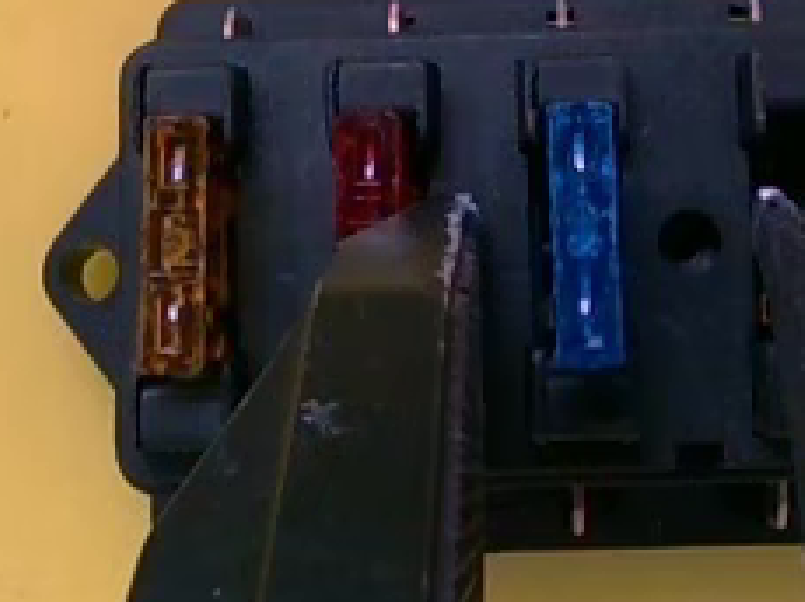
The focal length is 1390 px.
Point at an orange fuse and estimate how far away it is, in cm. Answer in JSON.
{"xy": [187, 246], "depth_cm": 10.4}
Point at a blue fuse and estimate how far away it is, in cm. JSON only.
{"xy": [579, 232], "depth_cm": 10.3}
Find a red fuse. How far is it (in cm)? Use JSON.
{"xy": [372, 169], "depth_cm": 10.6}
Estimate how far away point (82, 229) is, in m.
0.126
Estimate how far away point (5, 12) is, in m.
0.140
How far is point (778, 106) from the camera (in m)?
0.106
